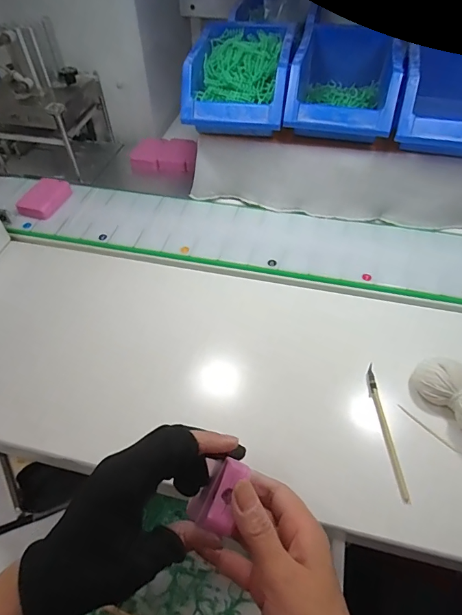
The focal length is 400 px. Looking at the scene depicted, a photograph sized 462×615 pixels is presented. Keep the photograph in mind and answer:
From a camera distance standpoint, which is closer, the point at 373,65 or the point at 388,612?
the point at 388,612

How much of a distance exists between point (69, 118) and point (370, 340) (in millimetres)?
609

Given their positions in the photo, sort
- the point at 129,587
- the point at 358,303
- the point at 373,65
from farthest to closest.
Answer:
1. the point at 358,303
2. the point at 373,65
3. the point at 129,587

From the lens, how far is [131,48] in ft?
2.057

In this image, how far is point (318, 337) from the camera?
75.6cm

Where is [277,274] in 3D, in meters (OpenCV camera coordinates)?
(0.057, -0.041, 0.492)

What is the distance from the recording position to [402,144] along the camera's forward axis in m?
0.472

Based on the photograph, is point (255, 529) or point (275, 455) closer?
point (255, 529)

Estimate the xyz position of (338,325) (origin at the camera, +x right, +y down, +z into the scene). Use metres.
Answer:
(0.200, 0.034, 0.741)

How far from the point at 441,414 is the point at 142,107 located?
2.148 ft

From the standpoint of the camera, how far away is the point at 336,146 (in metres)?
0.501

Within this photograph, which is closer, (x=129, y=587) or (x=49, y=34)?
(x=129, y=587)

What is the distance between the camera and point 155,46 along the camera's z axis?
2.169 feet

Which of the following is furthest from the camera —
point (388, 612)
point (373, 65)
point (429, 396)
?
point (373, 65)

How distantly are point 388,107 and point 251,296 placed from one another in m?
0.396

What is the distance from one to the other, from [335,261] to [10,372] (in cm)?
46.0

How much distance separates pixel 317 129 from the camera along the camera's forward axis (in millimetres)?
477

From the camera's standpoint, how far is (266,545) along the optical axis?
0.765 ft

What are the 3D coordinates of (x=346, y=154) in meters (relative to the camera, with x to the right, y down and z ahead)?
(0.147, -0.194, 0.504)

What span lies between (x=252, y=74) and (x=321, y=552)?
0.503m

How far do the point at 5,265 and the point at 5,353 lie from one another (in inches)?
4.67

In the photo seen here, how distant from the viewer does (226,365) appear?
779mm

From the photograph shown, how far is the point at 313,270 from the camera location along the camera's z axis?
489mm
